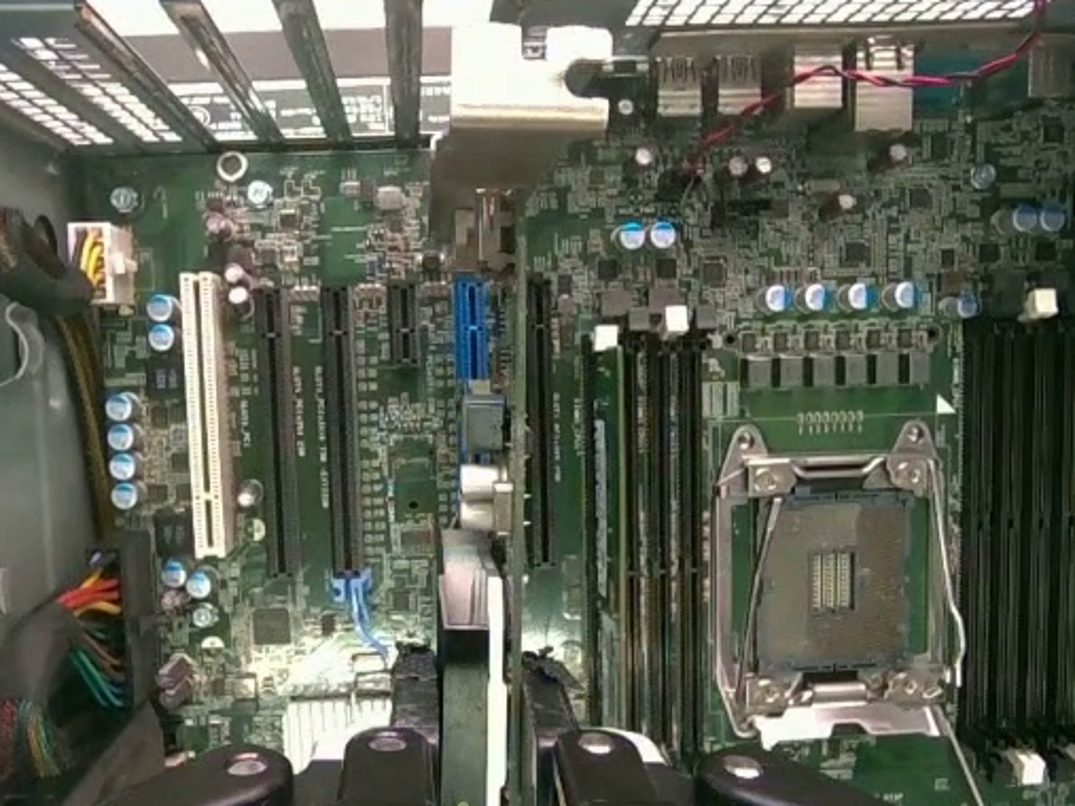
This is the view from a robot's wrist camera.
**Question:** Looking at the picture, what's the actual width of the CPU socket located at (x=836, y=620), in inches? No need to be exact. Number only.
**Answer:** 3

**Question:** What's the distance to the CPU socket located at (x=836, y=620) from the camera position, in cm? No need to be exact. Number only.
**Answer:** 27

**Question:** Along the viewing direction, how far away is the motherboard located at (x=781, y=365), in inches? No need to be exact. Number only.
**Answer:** 10

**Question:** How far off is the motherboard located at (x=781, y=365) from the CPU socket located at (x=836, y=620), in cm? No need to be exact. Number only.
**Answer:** 9

